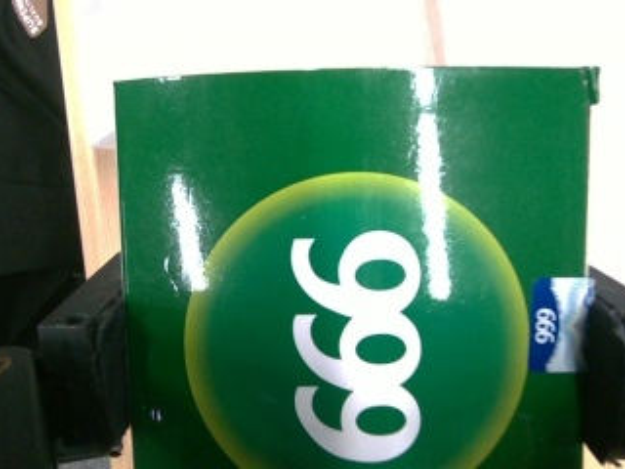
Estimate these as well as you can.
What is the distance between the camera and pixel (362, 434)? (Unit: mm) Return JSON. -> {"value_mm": 70}
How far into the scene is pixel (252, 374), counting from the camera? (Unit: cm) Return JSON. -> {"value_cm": 7.0}
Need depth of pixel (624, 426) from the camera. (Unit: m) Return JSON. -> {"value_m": 0.066}
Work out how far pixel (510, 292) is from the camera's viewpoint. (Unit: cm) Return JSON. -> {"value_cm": 7.0}
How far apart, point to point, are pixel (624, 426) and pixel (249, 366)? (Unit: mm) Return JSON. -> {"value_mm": 59}
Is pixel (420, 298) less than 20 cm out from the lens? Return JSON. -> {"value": true}
